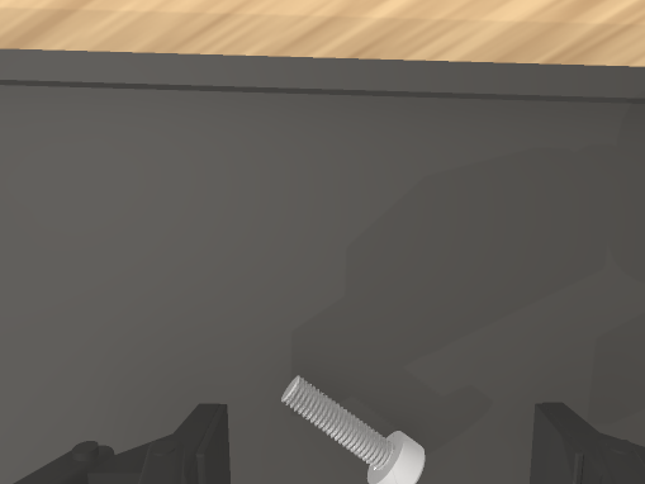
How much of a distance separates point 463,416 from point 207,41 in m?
0.118

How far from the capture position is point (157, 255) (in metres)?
0.133

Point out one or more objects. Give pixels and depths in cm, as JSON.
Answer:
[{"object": "bolt", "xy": [384, 456], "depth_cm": 12.6}, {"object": "tray", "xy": [328, 261], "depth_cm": 13.0}]

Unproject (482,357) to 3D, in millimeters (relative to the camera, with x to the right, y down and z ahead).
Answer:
(42, 31, 132)

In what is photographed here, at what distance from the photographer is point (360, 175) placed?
0.127 meters

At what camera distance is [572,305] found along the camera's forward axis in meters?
0.128

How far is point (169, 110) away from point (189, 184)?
19 mm

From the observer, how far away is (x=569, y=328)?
0.129 metres

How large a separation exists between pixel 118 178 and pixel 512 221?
0.329ft

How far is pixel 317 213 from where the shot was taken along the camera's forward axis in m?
0.129

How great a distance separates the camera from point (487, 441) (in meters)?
0.135

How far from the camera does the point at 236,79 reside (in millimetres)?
117

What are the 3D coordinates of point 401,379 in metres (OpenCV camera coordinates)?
(0.021, 0.037, 0.134)

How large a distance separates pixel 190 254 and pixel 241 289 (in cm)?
1.6

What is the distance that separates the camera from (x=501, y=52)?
0.407 feet
